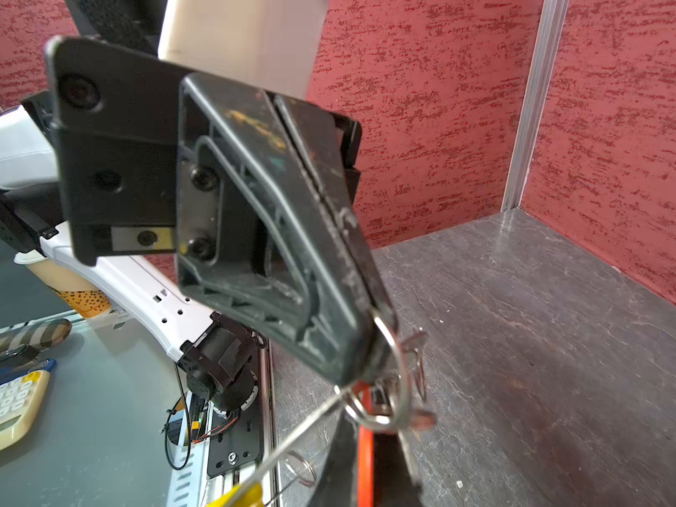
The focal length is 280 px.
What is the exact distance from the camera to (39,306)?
0.693 meters

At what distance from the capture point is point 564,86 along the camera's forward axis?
58.4 centimetres

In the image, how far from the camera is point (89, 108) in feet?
0.248

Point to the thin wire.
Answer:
[300,434]

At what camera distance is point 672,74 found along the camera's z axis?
1.347 ft

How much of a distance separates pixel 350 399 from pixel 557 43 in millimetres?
834

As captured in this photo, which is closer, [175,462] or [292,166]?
[292,166]

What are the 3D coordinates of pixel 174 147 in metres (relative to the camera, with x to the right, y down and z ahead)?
(-0.049, -0.030, 0.089)

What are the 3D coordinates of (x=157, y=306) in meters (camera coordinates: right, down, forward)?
(-0.216, 0.060, 0.363)

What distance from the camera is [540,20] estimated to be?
0.568 metres

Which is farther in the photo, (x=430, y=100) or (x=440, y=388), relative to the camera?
(x=430, y=100)

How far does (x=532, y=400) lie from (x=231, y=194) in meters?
0.488

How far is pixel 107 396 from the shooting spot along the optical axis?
51.1 cm

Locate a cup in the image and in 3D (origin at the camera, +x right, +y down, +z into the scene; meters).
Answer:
(72, 290), at (-0.523, 0.067, 0.606)

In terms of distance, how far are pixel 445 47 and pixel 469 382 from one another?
0.595m

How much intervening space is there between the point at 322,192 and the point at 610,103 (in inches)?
29.03

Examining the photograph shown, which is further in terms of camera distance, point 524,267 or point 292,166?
point 524,267

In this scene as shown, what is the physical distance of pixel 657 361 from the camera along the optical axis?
40.3cm

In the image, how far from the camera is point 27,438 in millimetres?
476
